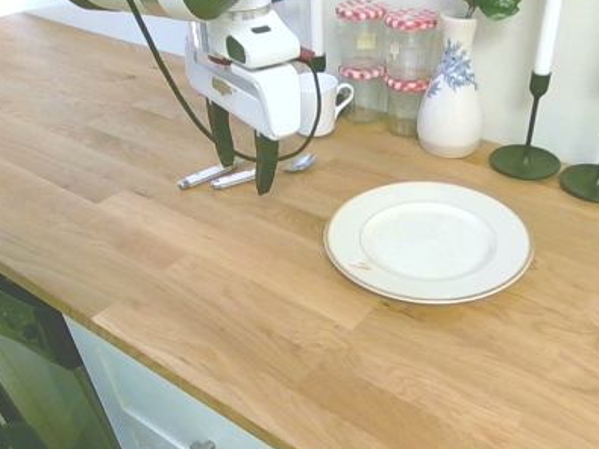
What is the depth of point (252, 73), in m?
0.61
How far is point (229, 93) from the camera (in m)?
0.68
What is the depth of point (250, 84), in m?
0.65
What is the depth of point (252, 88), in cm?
64.6
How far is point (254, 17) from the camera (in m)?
0.62
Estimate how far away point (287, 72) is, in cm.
62.7
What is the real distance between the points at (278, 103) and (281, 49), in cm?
5.4
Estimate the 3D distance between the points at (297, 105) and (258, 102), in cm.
4.2
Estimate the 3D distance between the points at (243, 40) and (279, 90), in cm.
5.9
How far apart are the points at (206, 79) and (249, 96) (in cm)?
9.6
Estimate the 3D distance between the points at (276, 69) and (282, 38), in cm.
3.1
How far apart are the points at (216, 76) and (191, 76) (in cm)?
6.6
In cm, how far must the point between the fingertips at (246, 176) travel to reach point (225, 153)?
4.4
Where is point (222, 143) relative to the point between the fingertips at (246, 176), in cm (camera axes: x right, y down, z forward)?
-3.1, -4.3, -0.2
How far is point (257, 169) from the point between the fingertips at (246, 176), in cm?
5.9
